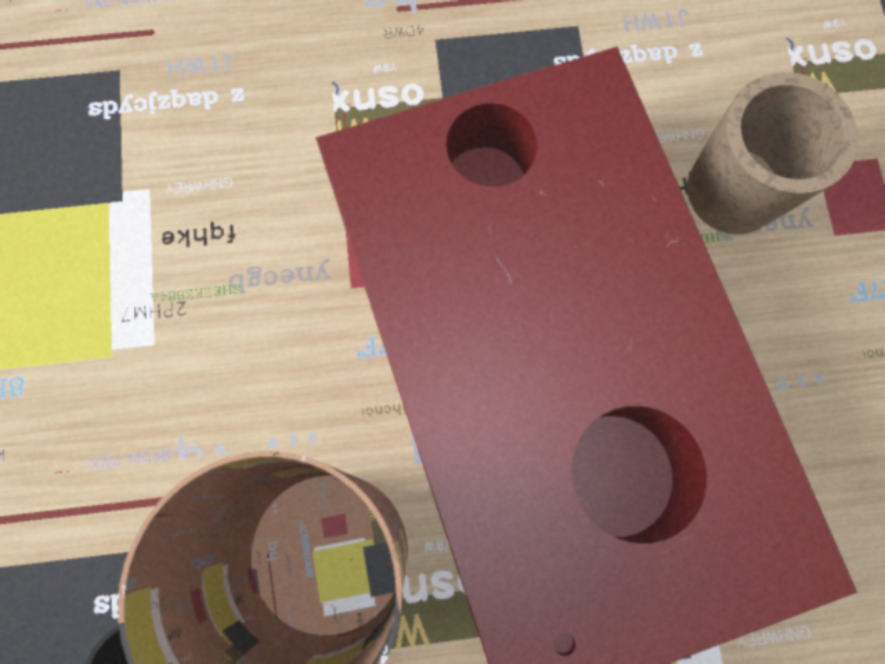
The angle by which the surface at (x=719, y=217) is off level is 85°.
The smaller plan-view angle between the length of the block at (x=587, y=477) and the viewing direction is 22°.
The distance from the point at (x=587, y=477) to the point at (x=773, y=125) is 15.2 cm.
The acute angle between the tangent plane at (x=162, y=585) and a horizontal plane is 89°.
